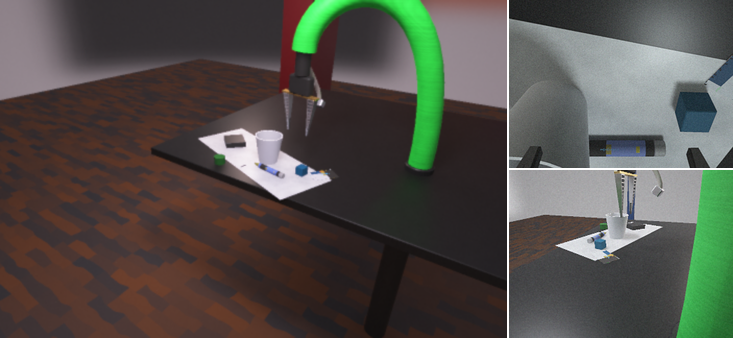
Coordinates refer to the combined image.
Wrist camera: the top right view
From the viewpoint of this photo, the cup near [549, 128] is 0.159m away.
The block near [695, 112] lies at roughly 0.201m from the camera.
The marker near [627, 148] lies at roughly 0.255m from the camera.
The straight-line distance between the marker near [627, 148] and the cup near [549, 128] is 0.119m.
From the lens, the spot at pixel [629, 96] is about 0.227m away.
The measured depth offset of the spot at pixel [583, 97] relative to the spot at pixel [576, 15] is 0.046m.
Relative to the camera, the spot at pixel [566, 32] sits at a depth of 0.185m.
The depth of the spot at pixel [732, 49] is 0.194m.
